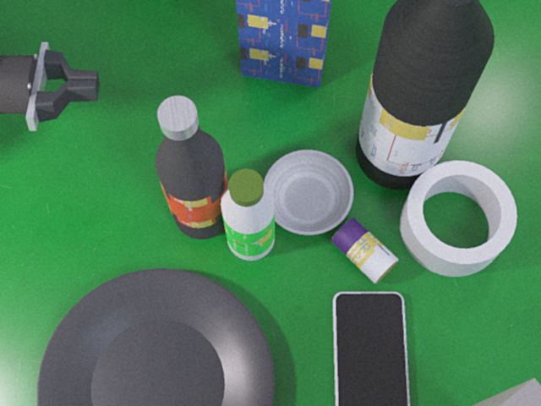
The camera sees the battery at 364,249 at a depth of 79.1 cm.
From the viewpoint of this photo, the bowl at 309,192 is 84.2 cm away.
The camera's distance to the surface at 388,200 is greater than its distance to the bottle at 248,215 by 13.4 cm.
